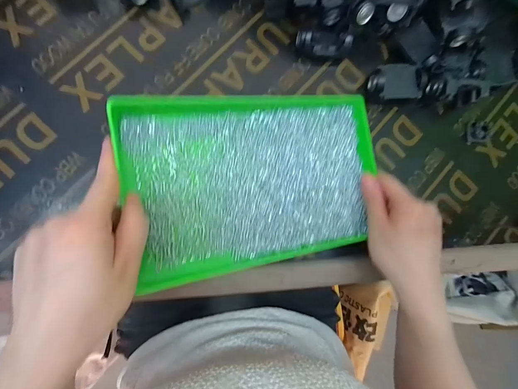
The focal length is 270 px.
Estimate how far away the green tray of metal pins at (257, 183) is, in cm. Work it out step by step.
Opposite edges: (116, 170), (377, 170)
Actual size ≈ 24.7 cm
Size in pixels = 377 − 116 = 261 px
Distance from the camera = focal length × actual size / size in pixels = 270 × 24.7 / 261 = 25.6 cm
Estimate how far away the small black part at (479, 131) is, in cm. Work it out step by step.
Opposite edges: (465, 132), (490, 132)
Actual size ≈ 3.2 cm
Size in pixels = 490 − 465 = 25 px
Distance from the camera = focal length × actual size / size in pixels = 270 × 3.2 / 25 = 34.6 cm
